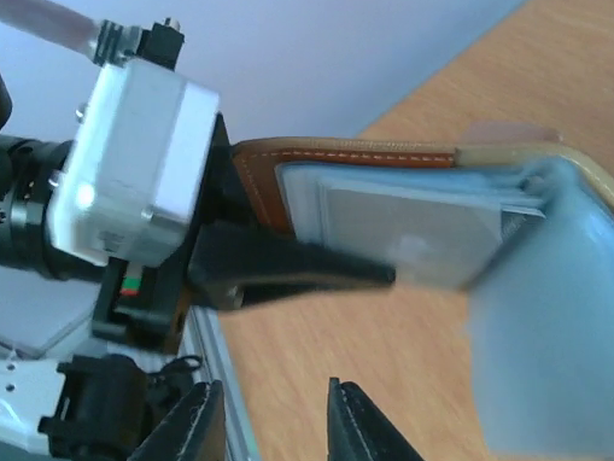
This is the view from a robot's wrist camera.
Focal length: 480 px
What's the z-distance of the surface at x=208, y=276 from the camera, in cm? It's 15.8 centimeters away.
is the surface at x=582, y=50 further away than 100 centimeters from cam no
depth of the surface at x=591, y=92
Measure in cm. Close to 46.4 centimeters.
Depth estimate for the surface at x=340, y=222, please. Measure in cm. I'd estimate 15.0 centimeters.
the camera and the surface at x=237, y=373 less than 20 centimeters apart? no
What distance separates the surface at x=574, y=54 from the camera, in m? 0.502 meters, roughly.
